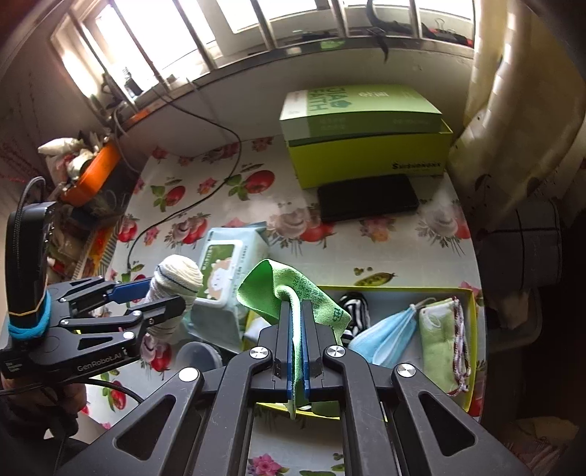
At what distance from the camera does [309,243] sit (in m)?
0.34

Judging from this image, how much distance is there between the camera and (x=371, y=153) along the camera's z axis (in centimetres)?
31.8

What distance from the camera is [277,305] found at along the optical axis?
0.12 metres

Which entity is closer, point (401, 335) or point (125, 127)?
point (401, 335)

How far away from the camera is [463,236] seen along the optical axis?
0.27 m

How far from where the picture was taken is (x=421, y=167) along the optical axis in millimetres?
328

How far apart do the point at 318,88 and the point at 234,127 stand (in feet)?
0.75

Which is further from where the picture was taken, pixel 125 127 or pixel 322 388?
pixel 125 127

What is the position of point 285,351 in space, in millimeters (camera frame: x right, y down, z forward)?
(-3, 41, 84)

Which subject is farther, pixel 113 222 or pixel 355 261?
pixel 113 222

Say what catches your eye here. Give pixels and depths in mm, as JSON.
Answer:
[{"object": "green cloth", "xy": [289, 293], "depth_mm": 119}, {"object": "blue face mask", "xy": [388, 333], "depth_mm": 219}, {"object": "light green pouch", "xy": [439, 340], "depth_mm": 198}, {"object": "shallow yellow-rimmed box", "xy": [472, 329], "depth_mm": 190}]

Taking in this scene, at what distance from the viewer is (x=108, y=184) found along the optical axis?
20.77 inches

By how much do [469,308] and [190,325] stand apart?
1.237 feet

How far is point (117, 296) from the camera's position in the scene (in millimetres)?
160

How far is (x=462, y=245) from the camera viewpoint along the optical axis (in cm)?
26.6

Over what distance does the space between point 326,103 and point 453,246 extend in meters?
0.29

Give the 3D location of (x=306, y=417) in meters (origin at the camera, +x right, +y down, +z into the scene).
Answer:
(0.018, 0.209, 0.224)

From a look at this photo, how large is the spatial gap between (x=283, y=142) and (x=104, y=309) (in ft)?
2.04
